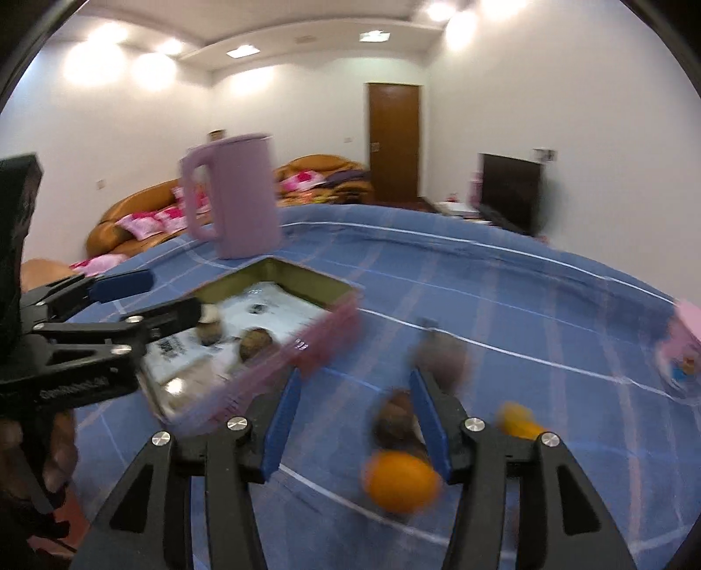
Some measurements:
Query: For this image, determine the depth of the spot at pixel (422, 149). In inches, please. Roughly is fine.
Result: 148 in
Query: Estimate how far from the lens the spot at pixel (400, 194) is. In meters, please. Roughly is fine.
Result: 4.16 m
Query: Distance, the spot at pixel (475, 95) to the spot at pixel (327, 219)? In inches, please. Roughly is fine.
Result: 101 in
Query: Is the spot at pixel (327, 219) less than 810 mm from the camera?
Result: yep
